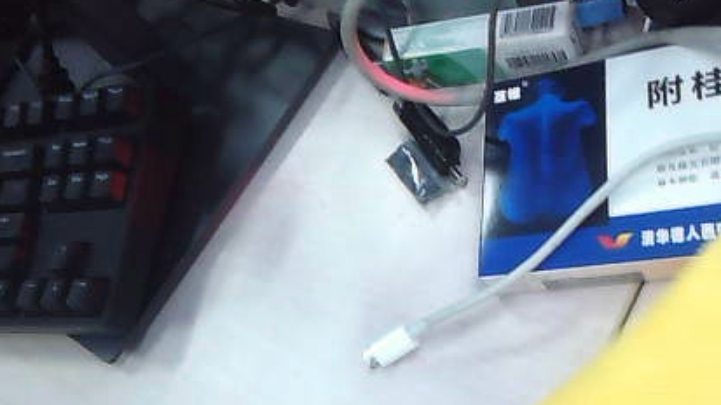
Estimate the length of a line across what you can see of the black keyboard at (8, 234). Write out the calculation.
Real span: about 13.1 cm
Endpoints: (8, 105), (8, 329)
Span in the image = 329 - 105 = 224 px
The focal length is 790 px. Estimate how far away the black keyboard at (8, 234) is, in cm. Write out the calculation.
Distance from the camera = focal length * real span / span in the image = 790 * 13.1 / 224 = 46.2 cm
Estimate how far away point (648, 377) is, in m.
0.263
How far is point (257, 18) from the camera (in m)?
0.464
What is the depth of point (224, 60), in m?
0.466
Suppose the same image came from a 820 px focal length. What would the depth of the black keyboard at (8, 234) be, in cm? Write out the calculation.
Distance from the camera = focal length * real span / span in the image = 820 * 13.1 / 224 = 48.0 cm
